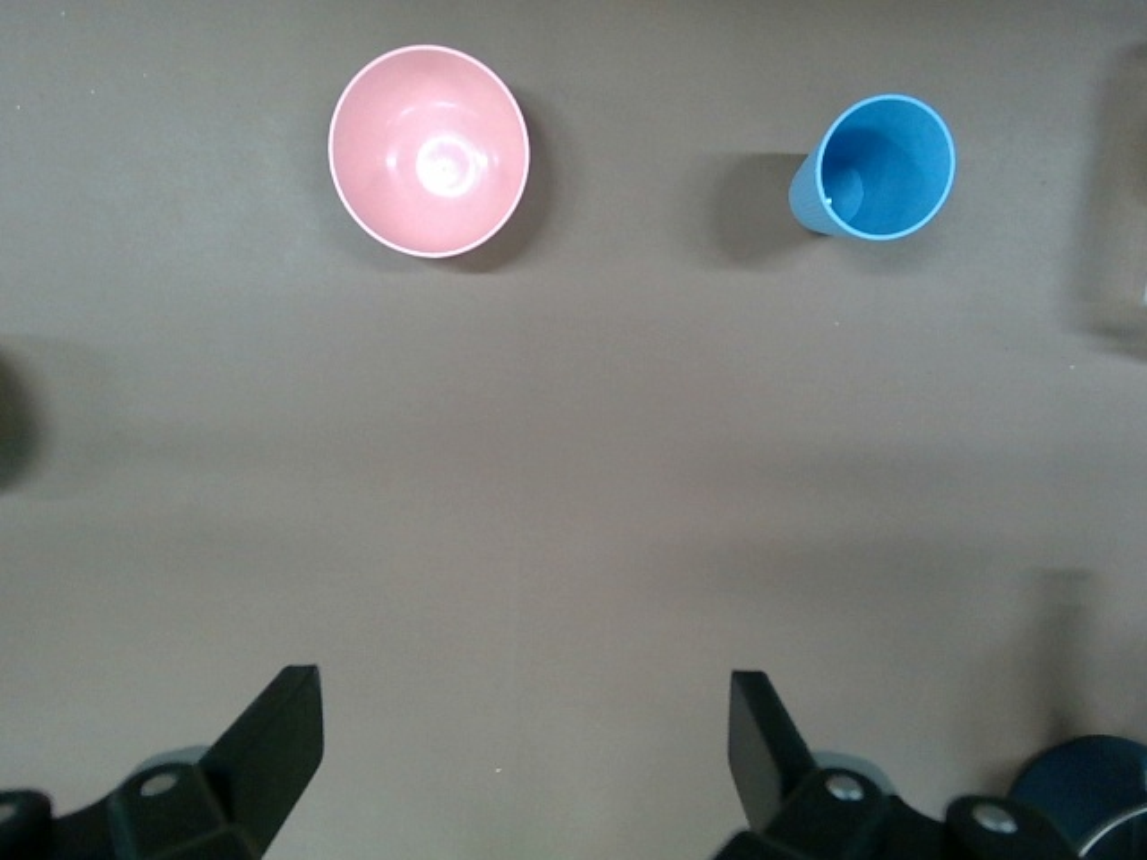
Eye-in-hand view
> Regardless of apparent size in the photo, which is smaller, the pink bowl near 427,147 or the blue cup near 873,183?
blue cup
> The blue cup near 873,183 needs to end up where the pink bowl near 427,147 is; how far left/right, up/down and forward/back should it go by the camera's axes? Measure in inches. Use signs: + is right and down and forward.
-13, -1, 0
